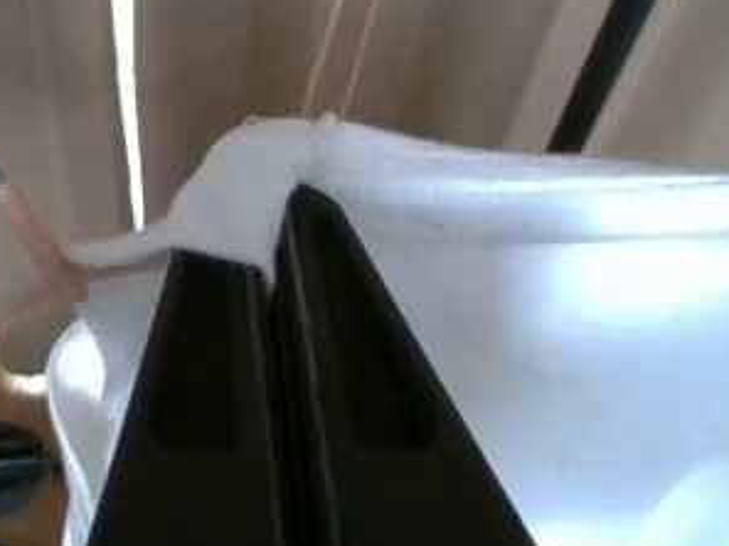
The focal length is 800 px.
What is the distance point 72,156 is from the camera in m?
0.994

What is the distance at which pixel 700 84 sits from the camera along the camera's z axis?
2.631 feet

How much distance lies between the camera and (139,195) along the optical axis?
106.7cm

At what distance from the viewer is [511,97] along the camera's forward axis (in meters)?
0.827

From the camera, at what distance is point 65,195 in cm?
107.4

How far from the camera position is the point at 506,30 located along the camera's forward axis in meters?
0.769
